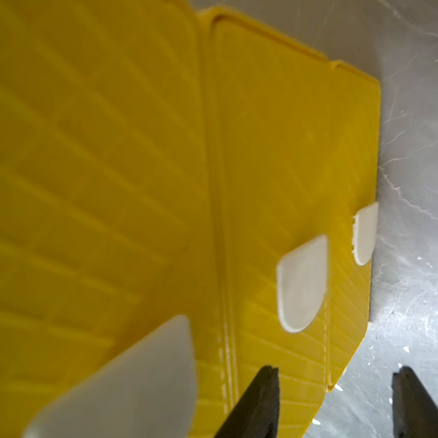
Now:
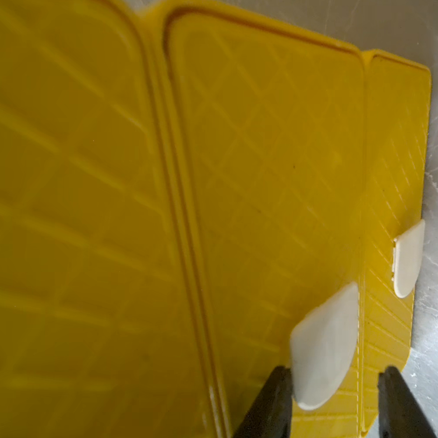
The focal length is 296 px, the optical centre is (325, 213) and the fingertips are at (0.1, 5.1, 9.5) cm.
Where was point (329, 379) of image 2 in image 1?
[304, 309]
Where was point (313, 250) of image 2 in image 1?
[293, 205]
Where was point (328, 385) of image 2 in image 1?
[304, 315]
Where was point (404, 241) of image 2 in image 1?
[361, 216]
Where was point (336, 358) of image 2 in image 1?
[309, 291]
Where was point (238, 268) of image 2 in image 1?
[243, 207]
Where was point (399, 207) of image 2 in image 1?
[358, 189]
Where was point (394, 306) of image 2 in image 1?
[354, 277]
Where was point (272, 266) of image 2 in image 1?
[265, 209]
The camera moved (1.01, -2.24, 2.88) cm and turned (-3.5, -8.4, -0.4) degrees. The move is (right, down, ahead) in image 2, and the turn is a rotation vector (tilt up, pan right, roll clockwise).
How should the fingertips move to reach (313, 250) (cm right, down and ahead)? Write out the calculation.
Same point in image 1: (293, 205)
Lens distortion: small
Without the rotation = (293, 205) rotated by (3.5, 8.4, 0.4) degrees = (337, 187)
Disparity in y = 187 − 250 = -63 px
Pixels from centre = 187 − 213 = -26 px
Depth = (focal length × move down − pixels from centre × move ahead) / disparity = (296 × (-2.24) − (-26) × 2.88) / (-63) = (-663.04 − (-74.88)) / (-63) = -588.16 / (-63) = 9.3 cm
Right of the camera = (x − centre x) × depth / focal length = (313 − 325) × 9.3 / 296 = -0.4 cm
Down from the camera = (y − centre y) × depth / focal length = (250 − 213) × 9.3 / 296 = 1.2 cm
From the fingertips = (right, down, depth) − fingertips = (-0.4, 1.2, 9.3) − (0.1, 5.1, 9.5) = (-0.5, -3.9, -0.2) cm
Is that point where the fingertips would close? no
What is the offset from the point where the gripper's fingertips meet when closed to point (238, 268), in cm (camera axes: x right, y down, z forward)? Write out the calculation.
Same point in image 1: (243, 207)
Lens distortion: small
Without the rotation = (243, 207) rotated by (3.5, 8.4, 0.4) degrees = (288, 189)
Disparity in y = 189 − 268 = -79 px
Pixels from centre = 189 − 213 = -24 px
Depth = (focal length × move down − pixels from centre × move ahead) / disparity = (296 × (-2.24) − (-24) × 2.88) / (-79) = (-663.04 − (-69.12)) / (-79) = -593.92 / (-79) = 7.5 cm
Right of the camera = (x − centre x) × depth / focal length = (238 − 325) × 7.5 / 296 = -2.2 cm
Down from the camera = (y − centre y) × depth / focal length = (268 − 213) × 7.5 / 296 = 1.4 cm
From the fingertips = (right, down, depth) − fingertips = (-2.2, 1.4, 7.5) − (0.1, 5.1, 9.5) = (-2.3, -3.7, -2.0) cm
Is that point where the fingertips would close? no
